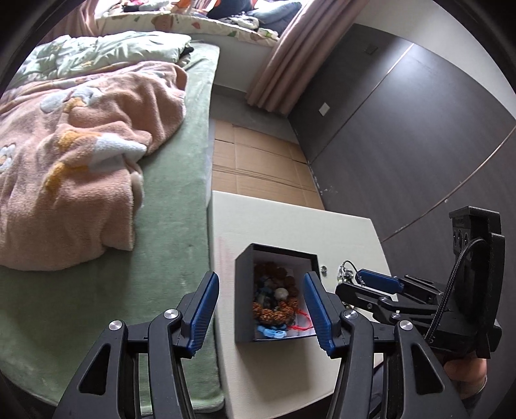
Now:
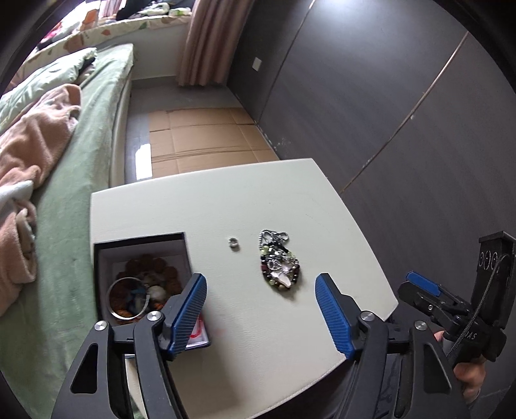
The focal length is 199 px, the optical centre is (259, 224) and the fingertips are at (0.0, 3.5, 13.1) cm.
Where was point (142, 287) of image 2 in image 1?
[266, 286]
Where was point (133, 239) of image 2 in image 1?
[275, 248]
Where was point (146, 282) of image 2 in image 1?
[268, 284]
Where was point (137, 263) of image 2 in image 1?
[265, 267]
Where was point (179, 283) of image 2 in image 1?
[297, 290]
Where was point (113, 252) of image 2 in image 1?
[258, 254]
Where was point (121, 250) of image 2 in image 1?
[263, 254]
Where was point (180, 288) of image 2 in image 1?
[297, 293]
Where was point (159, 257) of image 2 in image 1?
[282, 267]
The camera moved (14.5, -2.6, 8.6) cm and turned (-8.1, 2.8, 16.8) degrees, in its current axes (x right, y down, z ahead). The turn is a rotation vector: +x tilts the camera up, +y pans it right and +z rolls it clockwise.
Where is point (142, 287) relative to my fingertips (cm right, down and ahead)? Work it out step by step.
Same point in image 1: (266, 286)
Lens distortion: too large to triangulate
Depth ≈ 17.8 cm
Right of the camera ≈ -12.4 cm
Down from the camera ≈ 6.7 cm
Offset = (right, down, depth) - fingertips = (-12.4, 6.7, 17.8) - (0.0, 3.5, 13.1) = (-12.4, 3.2, 4.7) cm
Would the fingertips close on that exact spot? no
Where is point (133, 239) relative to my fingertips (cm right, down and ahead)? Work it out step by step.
Same point in image 1: (275, 248)
Lens distortion: too large to triangulate
Depth ≈ 16.8 cm
Right of the camera ≈ -12.5 cm
Down from the camera ≈ 1.5 cm
Offset = (right, down, depth) - fingertips = (-12.5, 1.5, 16.8) - (0.0, 3.5, 13.1) = (-12.5, -2.0, 3.7) cm
Would the fingertips close on that exact spot? no
